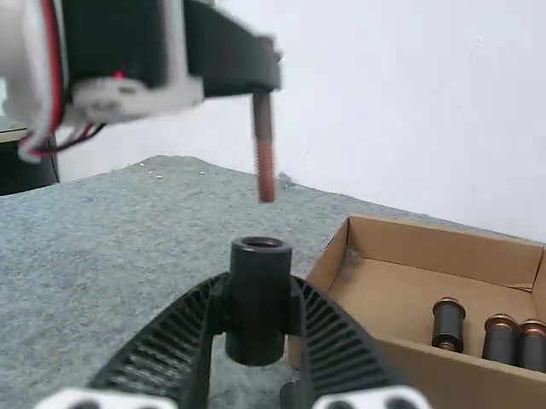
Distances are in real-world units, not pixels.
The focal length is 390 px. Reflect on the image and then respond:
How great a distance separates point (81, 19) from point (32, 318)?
0.265 metres

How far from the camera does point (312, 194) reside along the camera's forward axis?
1.631 feet

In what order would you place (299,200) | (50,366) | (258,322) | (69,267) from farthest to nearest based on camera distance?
(299,200), (69,267), (50,366), (258,322)

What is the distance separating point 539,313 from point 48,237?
0.448 metres

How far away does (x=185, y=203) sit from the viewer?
47.6 cm

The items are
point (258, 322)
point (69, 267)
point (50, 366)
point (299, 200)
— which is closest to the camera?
point (258, 322)

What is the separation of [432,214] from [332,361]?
0.426 metres

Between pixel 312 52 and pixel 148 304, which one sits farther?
pixel 312 52

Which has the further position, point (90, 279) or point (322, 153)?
point (322, 153)

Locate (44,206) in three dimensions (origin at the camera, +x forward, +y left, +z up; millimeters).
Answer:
(483, 278, -7)

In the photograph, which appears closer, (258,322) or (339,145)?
(258,322)

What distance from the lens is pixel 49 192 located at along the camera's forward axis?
52.8 centimetres

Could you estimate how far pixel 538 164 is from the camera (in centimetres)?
38.8

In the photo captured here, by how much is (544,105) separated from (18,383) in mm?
479

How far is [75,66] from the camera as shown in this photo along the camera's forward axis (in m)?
0.094

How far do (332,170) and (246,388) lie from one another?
0.353 meters

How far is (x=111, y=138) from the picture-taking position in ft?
2.607

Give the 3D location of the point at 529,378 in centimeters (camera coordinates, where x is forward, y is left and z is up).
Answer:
(18.4, -12.5, -8.5)

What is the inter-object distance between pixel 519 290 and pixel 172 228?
32.4 cm

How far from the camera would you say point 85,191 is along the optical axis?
52.9 centimetres

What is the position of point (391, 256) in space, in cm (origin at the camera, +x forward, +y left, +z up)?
(35.9, -11.4, -5.2)

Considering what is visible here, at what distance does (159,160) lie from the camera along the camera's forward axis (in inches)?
25.71

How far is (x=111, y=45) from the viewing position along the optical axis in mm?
96
